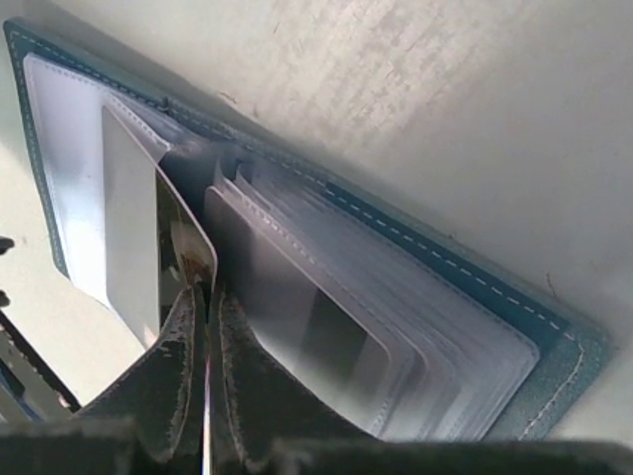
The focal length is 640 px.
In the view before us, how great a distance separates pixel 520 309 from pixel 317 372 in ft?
0.14

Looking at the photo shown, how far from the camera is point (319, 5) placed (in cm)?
11.2

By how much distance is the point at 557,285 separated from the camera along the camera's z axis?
0.12m

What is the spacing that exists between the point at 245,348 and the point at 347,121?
4.8cm

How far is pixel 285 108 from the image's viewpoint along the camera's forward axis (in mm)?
129

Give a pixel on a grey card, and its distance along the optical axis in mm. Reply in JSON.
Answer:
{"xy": [315, 317], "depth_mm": 126}

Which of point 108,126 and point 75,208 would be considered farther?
point 75,208

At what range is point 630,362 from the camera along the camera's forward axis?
0.12 meters

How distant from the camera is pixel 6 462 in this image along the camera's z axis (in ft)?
0.10

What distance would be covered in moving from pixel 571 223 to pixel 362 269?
0.118 ft

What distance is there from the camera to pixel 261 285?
133 millimetres

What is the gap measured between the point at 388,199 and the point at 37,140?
11.1 cm

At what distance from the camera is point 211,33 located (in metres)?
0.13

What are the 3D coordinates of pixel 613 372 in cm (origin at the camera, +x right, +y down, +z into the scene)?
(5.0, 2.3, 11.9)

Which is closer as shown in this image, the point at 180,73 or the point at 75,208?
the point at 180,73

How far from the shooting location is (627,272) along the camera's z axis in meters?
0.11

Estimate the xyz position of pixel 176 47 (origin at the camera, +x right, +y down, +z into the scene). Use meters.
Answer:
(-0.031, -0.042, 0.137)

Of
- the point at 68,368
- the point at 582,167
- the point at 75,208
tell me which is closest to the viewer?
the point at 582,167
